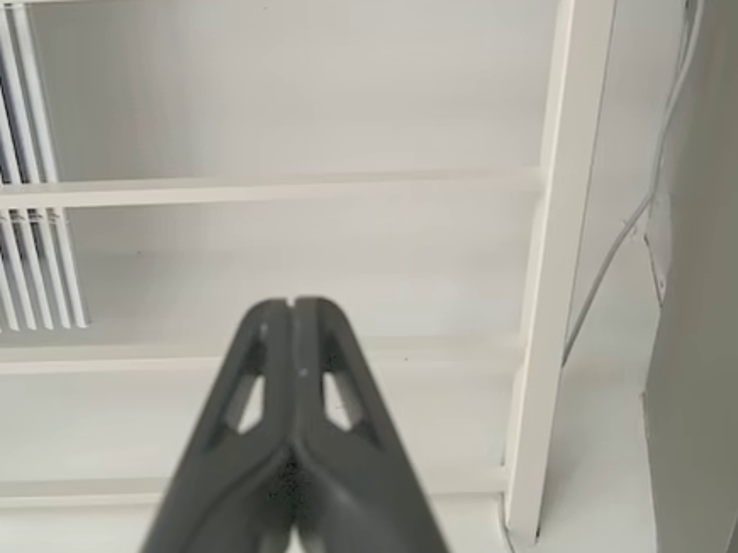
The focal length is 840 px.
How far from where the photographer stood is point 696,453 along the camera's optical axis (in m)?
0.93

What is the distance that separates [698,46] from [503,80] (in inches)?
8.41

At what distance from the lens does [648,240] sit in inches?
42.51

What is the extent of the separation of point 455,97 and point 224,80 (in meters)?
0.28

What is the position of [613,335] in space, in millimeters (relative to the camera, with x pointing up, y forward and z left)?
(-74, 1098, -306)

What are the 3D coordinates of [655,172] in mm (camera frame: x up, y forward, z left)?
(120, 996, -326)

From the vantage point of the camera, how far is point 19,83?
0.78 m

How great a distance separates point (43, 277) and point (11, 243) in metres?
0.06

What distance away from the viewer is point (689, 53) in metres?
0.82

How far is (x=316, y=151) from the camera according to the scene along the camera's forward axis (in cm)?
102.5

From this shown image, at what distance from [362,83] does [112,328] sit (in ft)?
1.44

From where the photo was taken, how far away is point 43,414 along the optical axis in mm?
1007

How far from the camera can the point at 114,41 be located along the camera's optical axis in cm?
93.5

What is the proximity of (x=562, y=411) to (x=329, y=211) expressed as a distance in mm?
379

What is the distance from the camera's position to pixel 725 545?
873 mm

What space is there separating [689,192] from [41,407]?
79.8cm

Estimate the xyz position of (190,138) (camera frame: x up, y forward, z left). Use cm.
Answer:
(17.0, 100.4, 22.0)

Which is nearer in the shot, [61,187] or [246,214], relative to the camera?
[61,187]

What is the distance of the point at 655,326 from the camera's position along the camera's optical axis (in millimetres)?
1101
